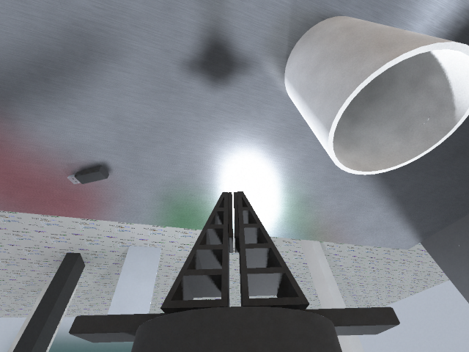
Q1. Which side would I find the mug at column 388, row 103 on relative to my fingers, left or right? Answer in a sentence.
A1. Measured against the claw, the mug at column 388, row 103 lies right.

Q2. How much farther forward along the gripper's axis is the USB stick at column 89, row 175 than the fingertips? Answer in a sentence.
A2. In the gripper's forward direction, the gap from the tips to the USB stick at column 89, row 175 measures 0.104 meters.

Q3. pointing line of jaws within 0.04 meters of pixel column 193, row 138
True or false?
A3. False.

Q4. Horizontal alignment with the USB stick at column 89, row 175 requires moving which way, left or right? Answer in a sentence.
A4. In the photo, the USB stick at column 89, row 175 is found to the left of the gripper.

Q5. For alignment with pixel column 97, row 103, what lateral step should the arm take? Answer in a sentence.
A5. Compared with the fingertips, pixel column 97, row 103 sits off to the side by 0.135 meters to the left.

